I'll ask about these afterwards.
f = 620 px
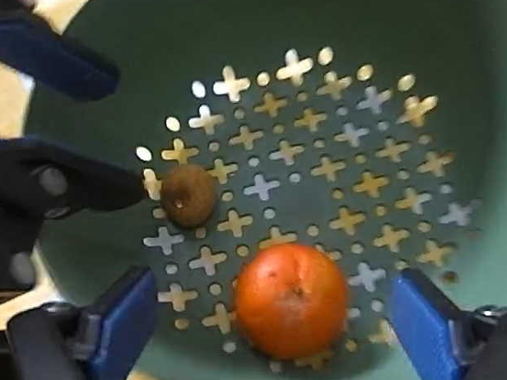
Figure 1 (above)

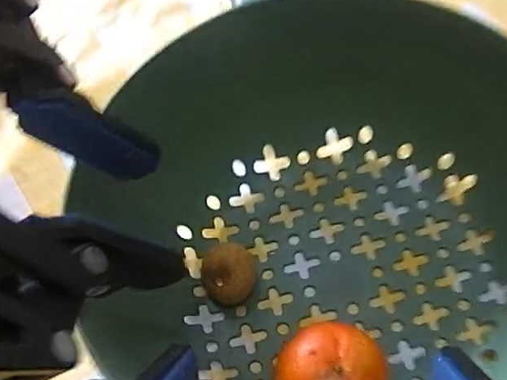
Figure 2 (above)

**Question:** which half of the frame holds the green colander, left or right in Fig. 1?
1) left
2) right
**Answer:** 2) right

